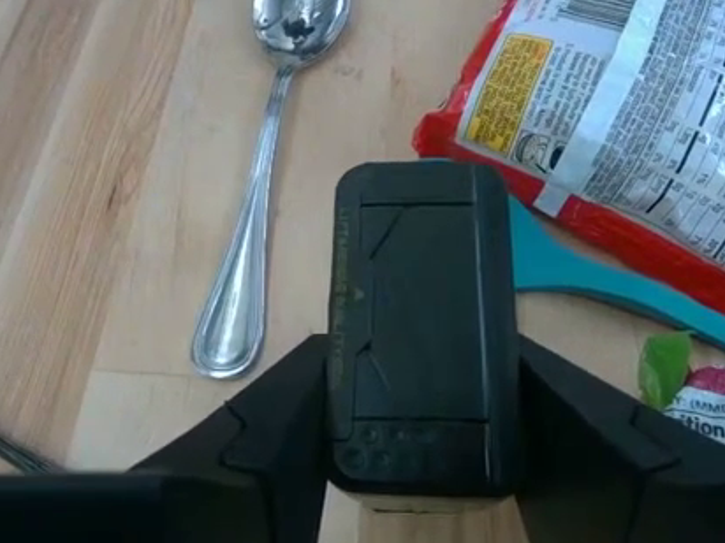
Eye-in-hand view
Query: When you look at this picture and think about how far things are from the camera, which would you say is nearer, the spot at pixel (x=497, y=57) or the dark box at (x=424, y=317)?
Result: the dark box at (x=424, y=317)
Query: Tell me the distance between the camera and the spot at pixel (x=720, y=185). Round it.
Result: 16 cm
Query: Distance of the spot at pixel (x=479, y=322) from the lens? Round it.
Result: 9 cm
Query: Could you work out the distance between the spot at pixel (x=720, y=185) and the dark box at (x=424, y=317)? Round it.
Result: 12 cm
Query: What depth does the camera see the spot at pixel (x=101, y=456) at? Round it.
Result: 17 cm
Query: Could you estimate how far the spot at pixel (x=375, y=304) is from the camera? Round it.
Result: 9 cm
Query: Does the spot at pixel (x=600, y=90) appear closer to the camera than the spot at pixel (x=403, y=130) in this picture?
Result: yep
